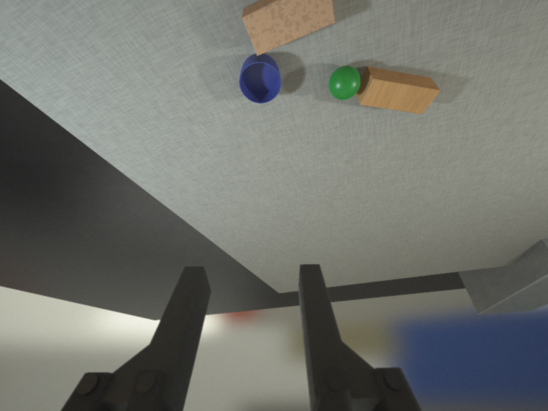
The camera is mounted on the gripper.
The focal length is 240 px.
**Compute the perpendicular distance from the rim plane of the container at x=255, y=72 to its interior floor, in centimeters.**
2 centimetres

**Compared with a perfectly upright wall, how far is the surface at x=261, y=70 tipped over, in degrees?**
90°

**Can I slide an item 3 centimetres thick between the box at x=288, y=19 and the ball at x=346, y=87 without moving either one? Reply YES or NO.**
YES

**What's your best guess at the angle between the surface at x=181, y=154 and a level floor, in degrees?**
0°

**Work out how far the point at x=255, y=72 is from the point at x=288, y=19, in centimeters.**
8 centimetres

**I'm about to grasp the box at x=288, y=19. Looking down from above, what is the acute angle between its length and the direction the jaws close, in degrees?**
20°

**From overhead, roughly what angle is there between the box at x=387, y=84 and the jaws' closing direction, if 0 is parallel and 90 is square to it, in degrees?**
11°

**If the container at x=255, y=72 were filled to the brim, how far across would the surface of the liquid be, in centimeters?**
5 centimetres

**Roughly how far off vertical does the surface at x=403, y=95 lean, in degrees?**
90°

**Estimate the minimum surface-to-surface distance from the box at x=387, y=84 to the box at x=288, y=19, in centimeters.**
8 centimetres

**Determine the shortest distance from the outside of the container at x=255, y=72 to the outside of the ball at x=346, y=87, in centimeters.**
6 centimetres

